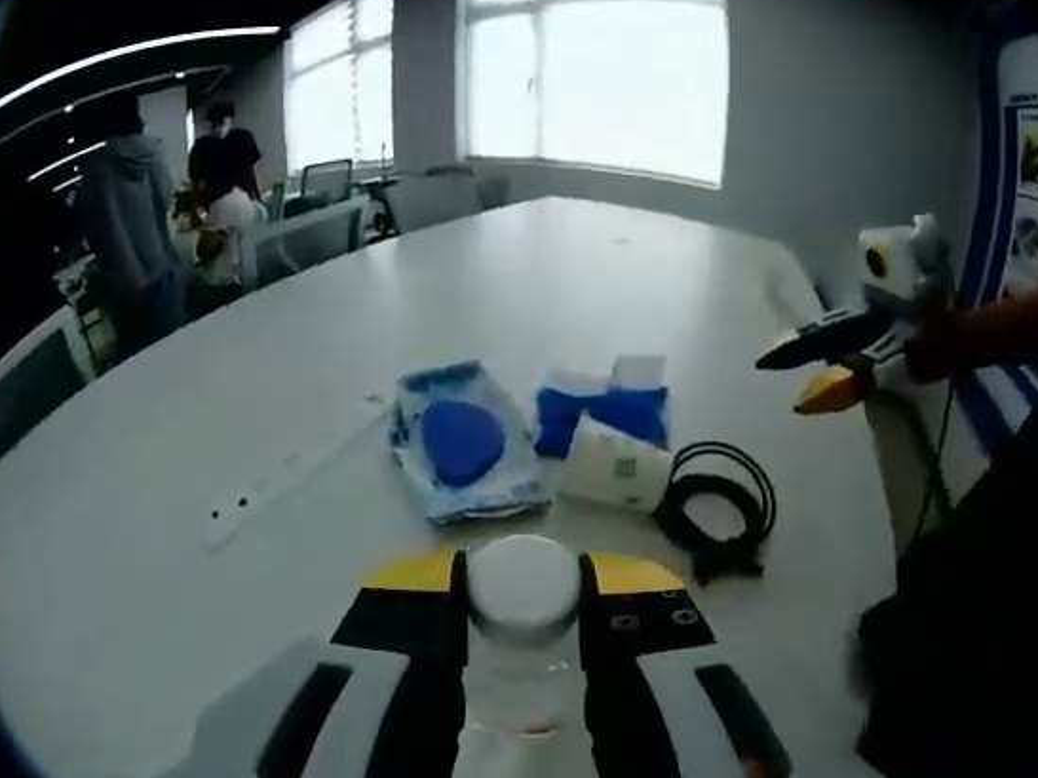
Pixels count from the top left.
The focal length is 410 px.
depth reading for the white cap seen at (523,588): 91 mm
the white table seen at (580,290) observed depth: 740 mm
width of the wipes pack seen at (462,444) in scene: 130 mm
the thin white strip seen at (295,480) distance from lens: 340 mm
